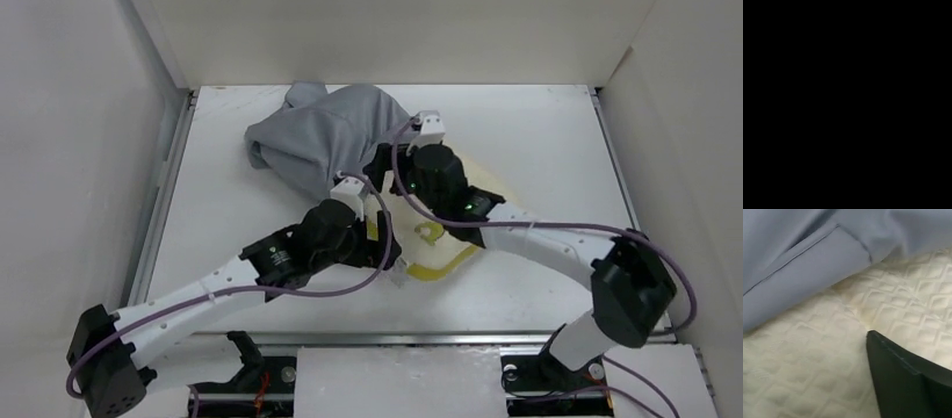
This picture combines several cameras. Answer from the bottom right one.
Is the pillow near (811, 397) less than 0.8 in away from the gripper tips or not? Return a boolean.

false

